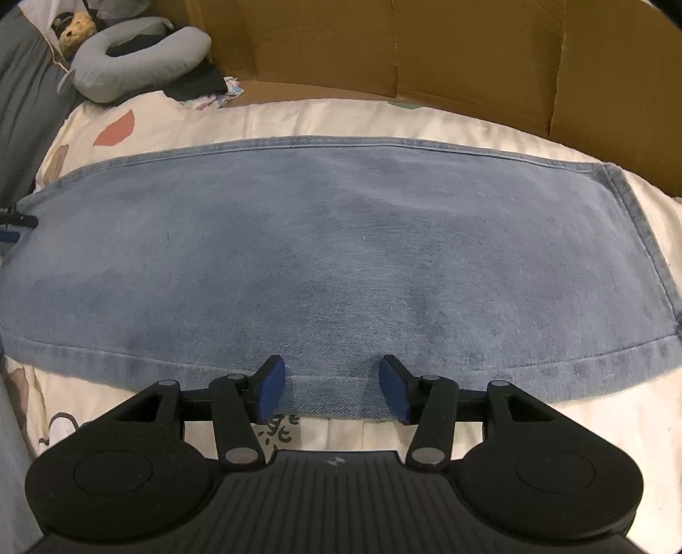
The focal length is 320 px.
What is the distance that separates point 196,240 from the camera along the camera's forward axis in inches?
8.85

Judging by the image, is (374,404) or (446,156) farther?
(446,156)

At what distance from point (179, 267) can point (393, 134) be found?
0.232 m

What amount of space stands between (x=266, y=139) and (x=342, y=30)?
0.775ft

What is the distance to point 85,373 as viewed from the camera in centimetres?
18.0

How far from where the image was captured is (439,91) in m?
0.337

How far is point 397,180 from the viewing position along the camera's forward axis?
0.234 m

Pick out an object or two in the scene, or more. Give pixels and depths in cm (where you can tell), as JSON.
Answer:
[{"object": "plush toy", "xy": [76, 28]}, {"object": "white bedsheet", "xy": [611, 415]}, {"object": "grey neck pillow", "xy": [141, 59], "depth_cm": 34.3}]

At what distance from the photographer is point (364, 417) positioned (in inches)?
5.76

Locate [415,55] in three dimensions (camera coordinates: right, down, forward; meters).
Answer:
(0.095, -0.302, 0.315)

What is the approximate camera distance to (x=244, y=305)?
0.610 feet

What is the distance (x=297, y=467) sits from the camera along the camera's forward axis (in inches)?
2.23

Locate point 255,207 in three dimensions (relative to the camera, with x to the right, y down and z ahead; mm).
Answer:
(-67, -66, 235)

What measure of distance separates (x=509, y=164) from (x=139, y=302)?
324 millimetres

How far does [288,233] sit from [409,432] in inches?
5.82

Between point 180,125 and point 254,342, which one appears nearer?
point 254,342

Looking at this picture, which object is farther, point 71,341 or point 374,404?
point 71,341

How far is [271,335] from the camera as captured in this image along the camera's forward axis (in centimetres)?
17.2
